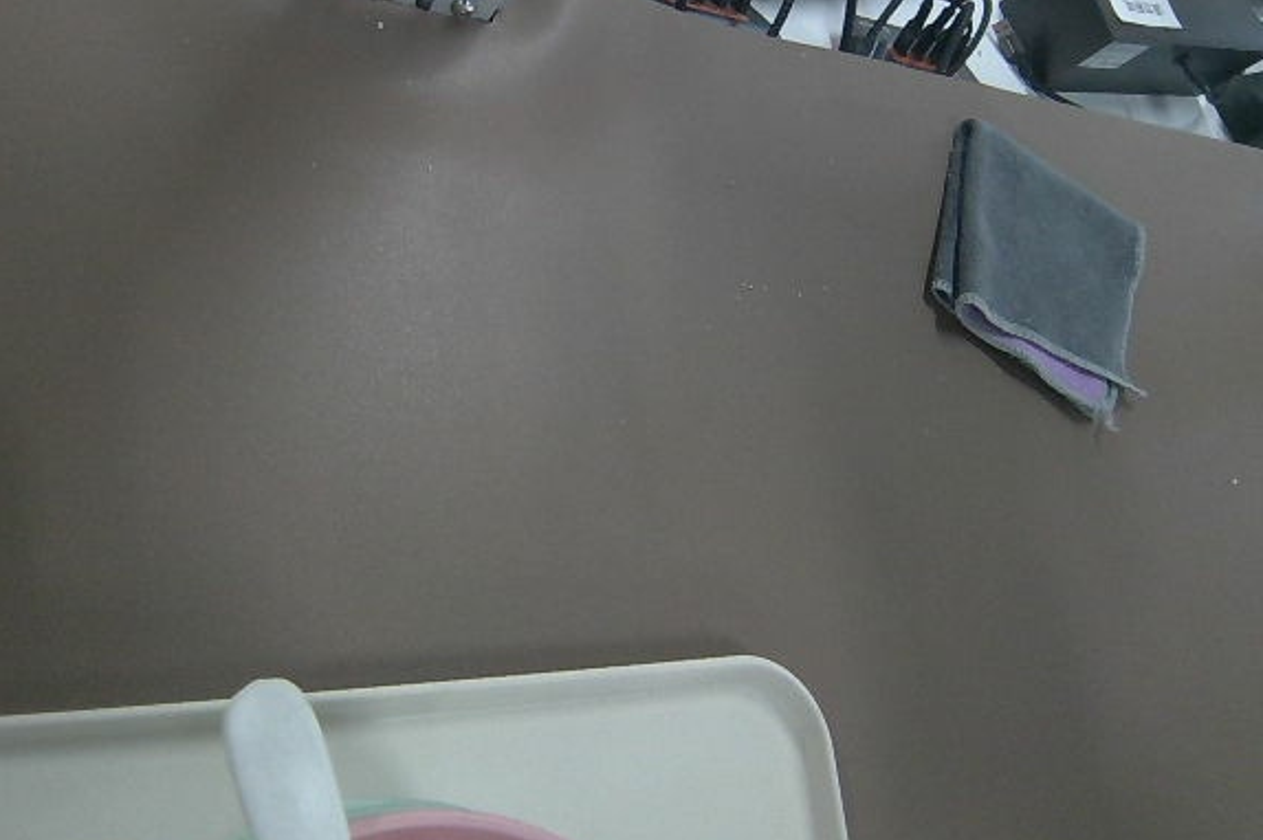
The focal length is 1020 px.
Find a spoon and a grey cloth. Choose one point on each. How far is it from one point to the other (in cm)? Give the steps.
Spoon: at (278, 750), depth: about 21.2 cm
Grey cloth: at (1035, 271), depth: about 51.5 cm
Offset across the image: about 32.0 cm
Depth offset = 51.5 - 21.2 = 30.3 cm
Distance = sqrt(offset across the image^2 + depth offset^2) = sqrt(32.0^2 + 30.3^2) = 44.1 cm
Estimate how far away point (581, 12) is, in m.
0.446
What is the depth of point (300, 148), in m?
0.365
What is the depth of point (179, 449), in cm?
31.2
